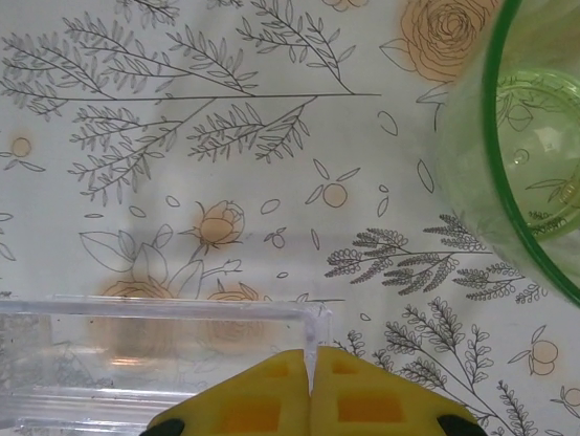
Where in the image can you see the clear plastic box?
(124, 351)

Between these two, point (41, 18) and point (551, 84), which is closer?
point (551, 84)

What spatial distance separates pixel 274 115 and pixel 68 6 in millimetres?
97

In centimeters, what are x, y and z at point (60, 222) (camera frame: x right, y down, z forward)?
(-9.6, 0.2, 17.2)

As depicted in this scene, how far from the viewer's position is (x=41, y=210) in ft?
0.568

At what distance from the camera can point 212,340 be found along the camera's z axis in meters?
0.166

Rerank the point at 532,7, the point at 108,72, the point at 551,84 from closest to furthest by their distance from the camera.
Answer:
the point at 532,7 → the point at 551,84 → the point at 108,72

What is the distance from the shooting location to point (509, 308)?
152 millimetres

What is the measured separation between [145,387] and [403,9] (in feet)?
0.595

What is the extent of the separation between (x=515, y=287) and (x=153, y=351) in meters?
0.145

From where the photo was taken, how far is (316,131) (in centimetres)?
15.8

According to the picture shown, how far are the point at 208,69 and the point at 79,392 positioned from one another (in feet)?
0.472

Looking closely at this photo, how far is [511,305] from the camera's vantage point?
0.497ft

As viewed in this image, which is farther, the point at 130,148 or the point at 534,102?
the point at 130,148

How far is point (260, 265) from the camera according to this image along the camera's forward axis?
0.163 metres

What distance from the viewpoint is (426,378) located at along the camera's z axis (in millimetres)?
157

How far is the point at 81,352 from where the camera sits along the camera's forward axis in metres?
0.173

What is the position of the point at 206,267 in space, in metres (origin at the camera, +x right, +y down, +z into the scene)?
(-0.033, 0.020, 0.166)
